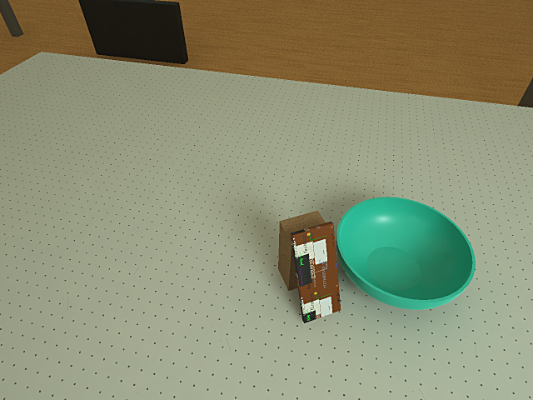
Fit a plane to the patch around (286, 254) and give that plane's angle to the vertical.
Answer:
0°.
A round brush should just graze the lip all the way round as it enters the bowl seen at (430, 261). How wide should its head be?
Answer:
0.159 meters.
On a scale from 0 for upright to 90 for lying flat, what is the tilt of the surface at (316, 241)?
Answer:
24°.
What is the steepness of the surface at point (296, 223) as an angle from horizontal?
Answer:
0°.
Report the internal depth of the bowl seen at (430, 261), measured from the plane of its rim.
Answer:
0.053 meters.
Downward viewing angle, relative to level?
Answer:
44°.
